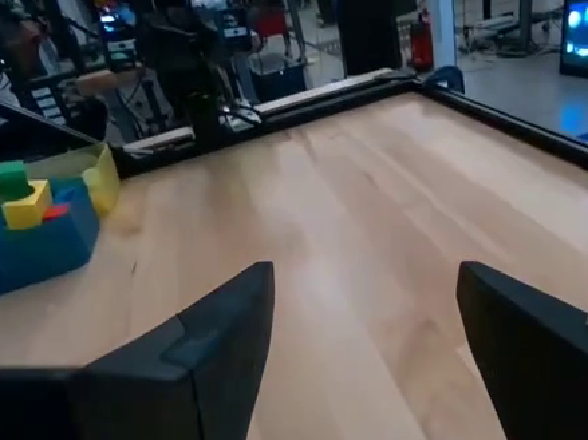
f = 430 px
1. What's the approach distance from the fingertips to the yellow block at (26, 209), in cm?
30.7
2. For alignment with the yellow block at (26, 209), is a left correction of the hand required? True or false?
true
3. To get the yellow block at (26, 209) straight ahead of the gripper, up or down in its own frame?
down
